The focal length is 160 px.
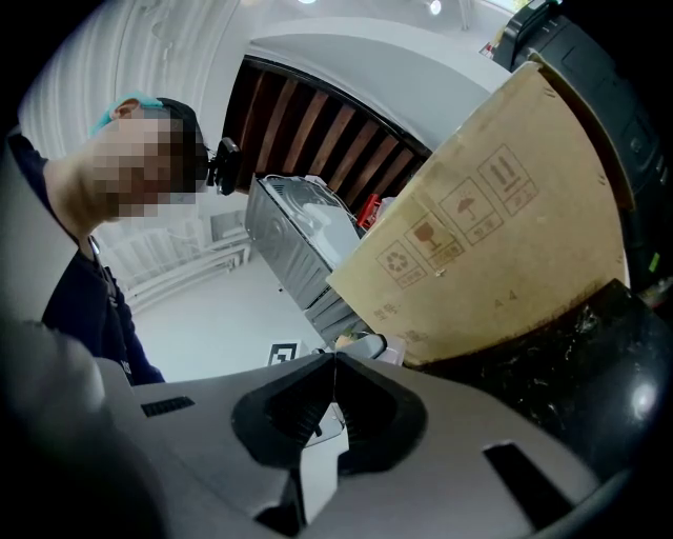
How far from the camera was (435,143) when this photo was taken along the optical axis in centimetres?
107.5

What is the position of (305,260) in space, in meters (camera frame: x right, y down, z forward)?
(-0.166, -0.056, 0.828)

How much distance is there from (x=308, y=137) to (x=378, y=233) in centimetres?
157.7

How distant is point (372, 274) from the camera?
27.1 cm

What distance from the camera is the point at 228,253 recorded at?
6.651 feet

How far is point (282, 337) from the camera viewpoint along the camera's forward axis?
219.2cm

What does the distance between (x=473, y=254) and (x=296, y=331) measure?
2506 millimetres

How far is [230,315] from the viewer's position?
199.6 centimetres

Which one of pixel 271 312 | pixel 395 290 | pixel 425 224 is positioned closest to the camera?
pixel 425 224

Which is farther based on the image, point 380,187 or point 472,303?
point 380,187

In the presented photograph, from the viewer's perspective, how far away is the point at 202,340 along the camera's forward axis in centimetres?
163.7

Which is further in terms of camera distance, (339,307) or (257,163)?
(257,163)

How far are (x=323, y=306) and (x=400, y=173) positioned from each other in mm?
1784

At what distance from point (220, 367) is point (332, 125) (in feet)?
9.93

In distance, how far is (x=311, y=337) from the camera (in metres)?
2.40

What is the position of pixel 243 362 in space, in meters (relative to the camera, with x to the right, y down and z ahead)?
(-1.236, 1.211, 1.760)

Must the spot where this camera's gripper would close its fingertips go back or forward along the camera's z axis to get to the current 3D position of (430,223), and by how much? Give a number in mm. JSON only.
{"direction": "forward", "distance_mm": 75}

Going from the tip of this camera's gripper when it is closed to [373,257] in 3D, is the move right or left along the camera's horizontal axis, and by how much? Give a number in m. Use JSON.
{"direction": "right", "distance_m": 0.067}

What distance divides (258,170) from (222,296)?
1811 mm

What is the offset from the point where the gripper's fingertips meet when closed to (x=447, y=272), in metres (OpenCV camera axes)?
(0.162, -0.052, 0.090)

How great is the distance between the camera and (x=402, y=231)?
0.680 feet

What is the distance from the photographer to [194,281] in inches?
71.46

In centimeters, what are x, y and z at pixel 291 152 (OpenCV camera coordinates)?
(-45.0, -119.2, 134.3)

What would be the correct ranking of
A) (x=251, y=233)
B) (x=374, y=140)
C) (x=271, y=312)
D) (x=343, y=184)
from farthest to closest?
1. (x=271, y=312)
2. (x=343, y=184)
3. (x=374, y=140)
4. (x=251, y=233)

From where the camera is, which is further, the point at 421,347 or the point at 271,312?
the point at 271,312

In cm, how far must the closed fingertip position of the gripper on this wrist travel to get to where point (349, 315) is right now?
69.2

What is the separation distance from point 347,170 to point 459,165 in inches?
68.32
